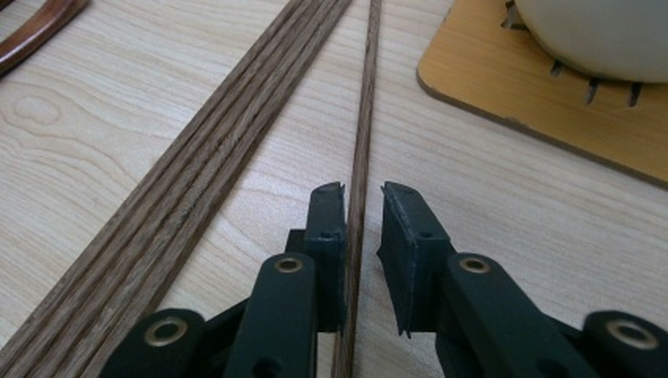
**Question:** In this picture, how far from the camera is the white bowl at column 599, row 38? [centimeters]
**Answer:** Approx. 11.1 cm

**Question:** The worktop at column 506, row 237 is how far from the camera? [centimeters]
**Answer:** Approx. 12.0 cm

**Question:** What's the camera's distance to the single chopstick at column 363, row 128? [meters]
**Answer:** Approx. 0.139 m

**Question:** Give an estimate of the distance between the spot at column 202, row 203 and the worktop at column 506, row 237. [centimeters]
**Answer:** Approx. 11.1 cm

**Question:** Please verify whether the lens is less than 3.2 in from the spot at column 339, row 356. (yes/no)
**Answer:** No

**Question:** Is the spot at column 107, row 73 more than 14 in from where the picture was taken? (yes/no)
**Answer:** No

